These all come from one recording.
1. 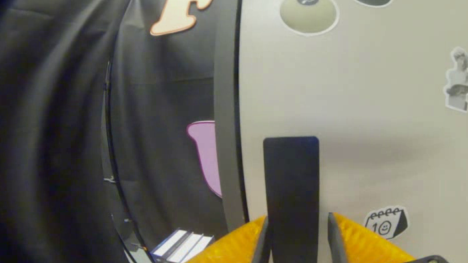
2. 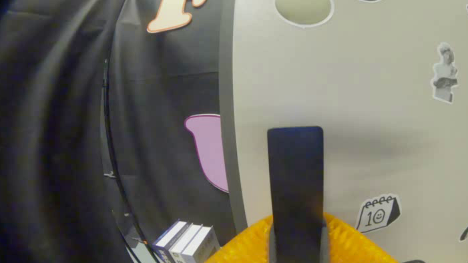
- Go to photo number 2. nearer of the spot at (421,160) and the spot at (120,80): The spot at (421,160)
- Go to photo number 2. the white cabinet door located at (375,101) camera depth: 13 cm
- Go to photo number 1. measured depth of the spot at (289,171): 13 cm
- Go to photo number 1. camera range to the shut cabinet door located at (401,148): 12 cm
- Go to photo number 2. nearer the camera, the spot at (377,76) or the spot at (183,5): The spot at (377,76)
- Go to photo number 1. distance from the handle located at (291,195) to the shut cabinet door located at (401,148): 9 cm
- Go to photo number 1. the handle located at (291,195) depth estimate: 13 cm
